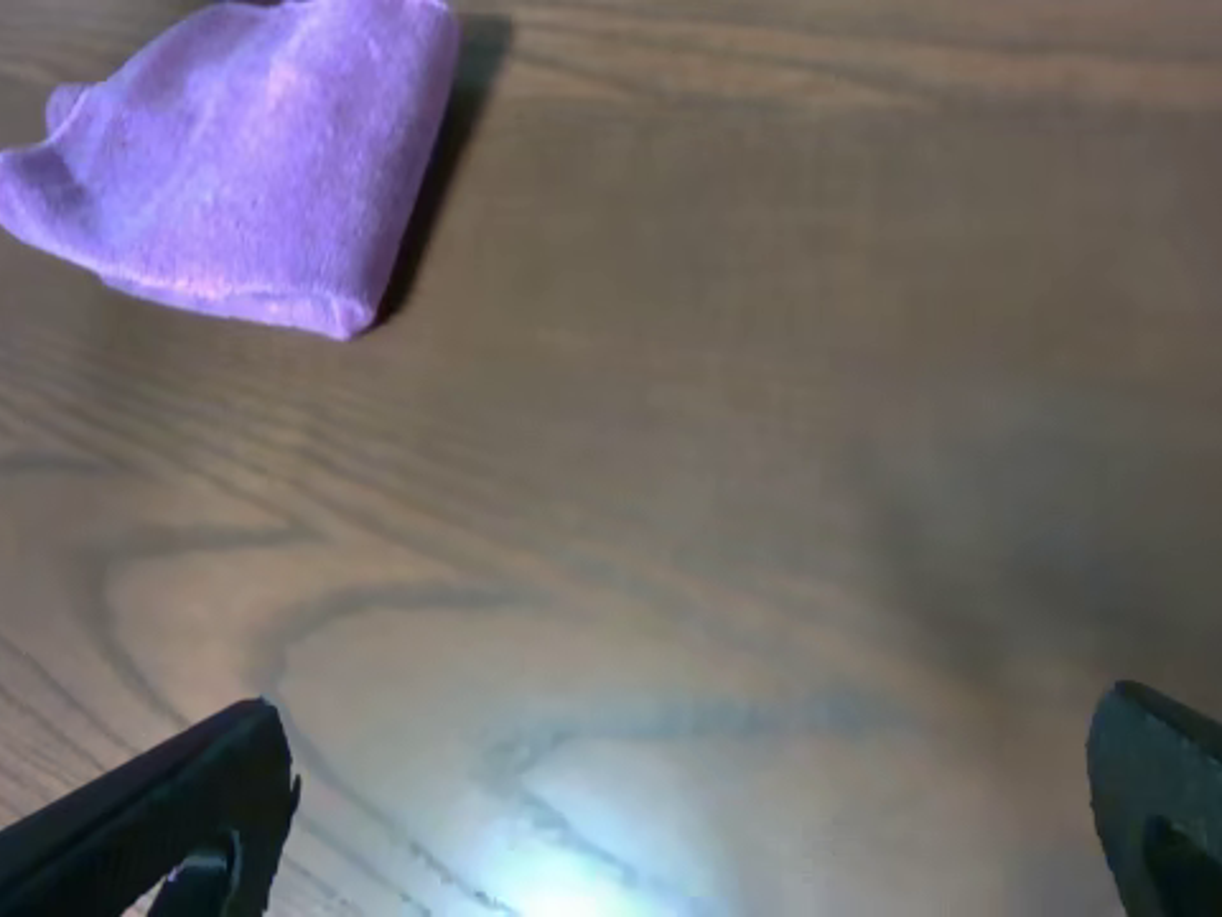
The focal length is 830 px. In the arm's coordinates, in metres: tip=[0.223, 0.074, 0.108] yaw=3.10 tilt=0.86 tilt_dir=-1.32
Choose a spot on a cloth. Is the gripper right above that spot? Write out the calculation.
Cloth: pixel (215, 182)
Going straight down, the gripper lands at: (827, 774)
Offset right in the image ≈ -0.194 m
Offset up in the image ≈ 0.191 m
Image right, in the arm's axes = (cos(yaw), sin(yaw)) = (cos(3.10), sin(3.10)) = (-0.999, 0.042)
Image up, in the arm's axes = (-sin(yaw), cos(yaw)) = (-0.042, -0.999)
Move = offset right × image right + offset up × image up = -0.194 × (-0.999, 0.042) + 0.191 × (-0.042, -0.999) = (0.186, -0.199) m
New position = tip + move = (0.223, 0.074) + (0.186, -0.199) = (0.409, -0.125) m
Length of the move = √(0.186² + (-0.199)²) = 0.272 m
Lined up (within 0.02 m)? 0.272 ≥ 0.02, so no
